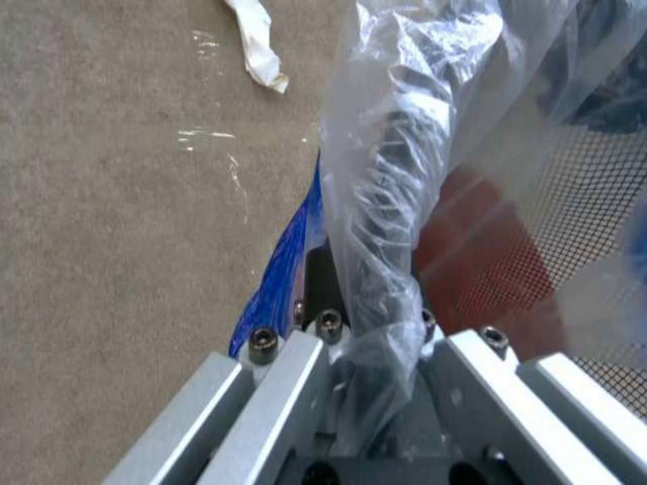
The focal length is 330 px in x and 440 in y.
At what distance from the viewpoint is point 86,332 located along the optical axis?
36.7 centimetres

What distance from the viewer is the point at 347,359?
0.091m

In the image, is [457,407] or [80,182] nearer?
[457,407]

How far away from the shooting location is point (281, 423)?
66 mm

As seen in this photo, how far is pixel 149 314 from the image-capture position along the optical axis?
1.318ft

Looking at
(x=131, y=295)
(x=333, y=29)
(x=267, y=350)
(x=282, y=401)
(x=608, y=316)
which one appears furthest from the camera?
(x=333, y=29)

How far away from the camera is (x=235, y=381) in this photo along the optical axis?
0.079m

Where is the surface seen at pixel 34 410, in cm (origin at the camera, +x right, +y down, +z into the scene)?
(-28.9, 12.6, 32.5)

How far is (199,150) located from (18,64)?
0.781ft

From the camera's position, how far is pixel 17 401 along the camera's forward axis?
1.058 feet

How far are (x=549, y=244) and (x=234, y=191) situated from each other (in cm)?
42.0

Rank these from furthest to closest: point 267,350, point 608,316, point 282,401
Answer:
point 608,316
point 267,350
point 282,401

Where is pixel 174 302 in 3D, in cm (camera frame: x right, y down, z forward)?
(-19.1, 5.8, 41.9)

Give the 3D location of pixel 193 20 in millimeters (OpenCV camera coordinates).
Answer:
(-240, -305, 600)

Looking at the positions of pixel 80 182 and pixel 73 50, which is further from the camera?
pixel 73 50

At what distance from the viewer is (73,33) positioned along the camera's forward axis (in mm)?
488

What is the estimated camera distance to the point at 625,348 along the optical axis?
181mm

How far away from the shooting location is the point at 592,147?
0.170 m

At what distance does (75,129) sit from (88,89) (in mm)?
59

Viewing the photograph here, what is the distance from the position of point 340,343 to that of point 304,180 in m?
0.499

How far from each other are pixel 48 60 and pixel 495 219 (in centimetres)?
58.2

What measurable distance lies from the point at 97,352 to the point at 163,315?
0.073 meters

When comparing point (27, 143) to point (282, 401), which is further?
point (27, 143)
